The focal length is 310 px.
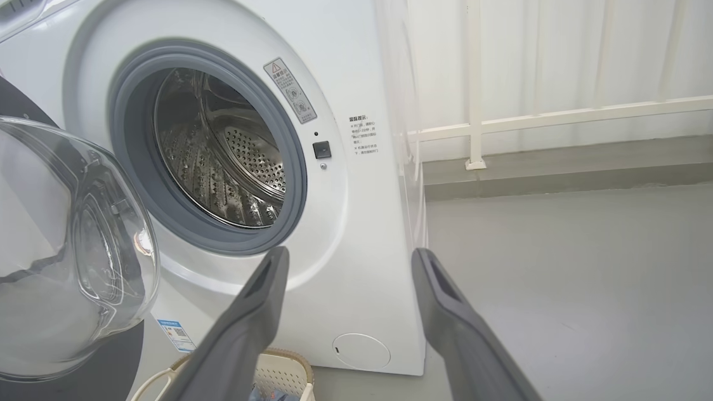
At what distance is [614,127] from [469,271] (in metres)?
0.828

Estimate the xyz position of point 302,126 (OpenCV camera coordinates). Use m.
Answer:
(-0.067, -0.090, 0.378)

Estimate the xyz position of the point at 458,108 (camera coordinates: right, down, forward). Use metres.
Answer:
(0.350, -0.320, 1.104)

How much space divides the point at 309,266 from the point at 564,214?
0.834 metres

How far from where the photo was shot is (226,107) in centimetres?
68.2

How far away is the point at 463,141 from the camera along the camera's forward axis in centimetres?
116.5

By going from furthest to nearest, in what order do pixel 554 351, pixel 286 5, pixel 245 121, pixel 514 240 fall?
pixel 514 240
pixel 245 121
pixel 554 351
pixel 286 5

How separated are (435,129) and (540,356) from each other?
30.76 inches

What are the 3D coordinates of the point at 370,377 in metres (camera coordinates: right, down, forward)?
(0.024, 0.324, 0.564)

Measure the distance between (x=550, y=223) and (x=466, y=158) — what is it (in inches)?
15.31

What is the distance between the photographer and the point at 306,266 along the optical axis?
0.481 metres

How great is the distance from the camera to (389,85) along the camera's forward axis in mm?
333

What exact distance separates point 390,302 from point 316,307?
0.124 meters

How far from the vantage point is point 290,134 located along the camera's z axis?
385mm

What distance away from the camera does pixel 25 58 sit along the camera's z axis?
390 mm

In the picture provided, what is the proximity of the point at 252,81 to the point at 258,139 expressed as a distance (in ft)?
1.226

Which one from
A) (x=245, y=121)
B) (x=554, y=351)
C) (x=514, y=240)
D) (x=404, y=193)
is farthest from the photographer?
(x=514, y=240)

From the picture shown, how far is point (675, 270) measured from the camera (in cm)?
66.2

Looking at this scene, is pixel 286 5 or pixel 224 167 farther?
pixel 224 167

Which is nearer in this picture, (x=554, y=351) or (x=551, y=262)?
(x=554, y=351)

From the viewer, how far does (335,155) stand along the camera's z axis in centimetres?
38.3

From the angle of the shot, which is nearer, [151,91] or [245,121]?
[151,91]

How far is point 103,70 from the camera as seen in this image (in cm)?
39.5
